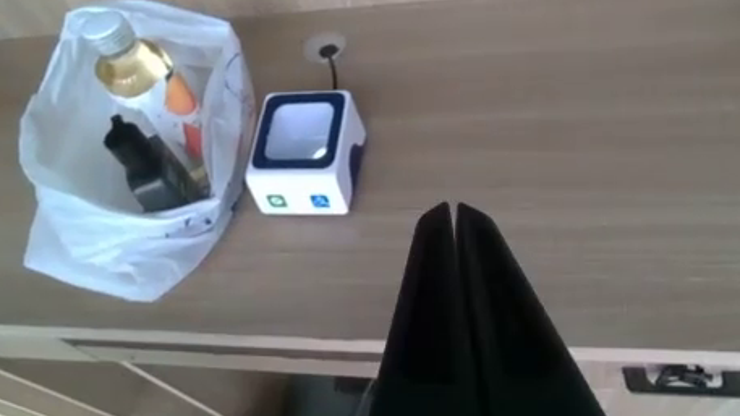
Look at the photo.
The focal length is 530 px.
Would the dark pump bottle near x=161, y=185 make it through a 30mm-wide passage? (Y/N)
N
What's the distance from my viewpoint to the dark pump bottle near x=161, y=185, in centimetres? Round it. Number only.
47
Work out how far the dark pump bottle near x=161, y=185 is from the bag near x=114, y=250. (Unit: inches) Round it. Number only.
3
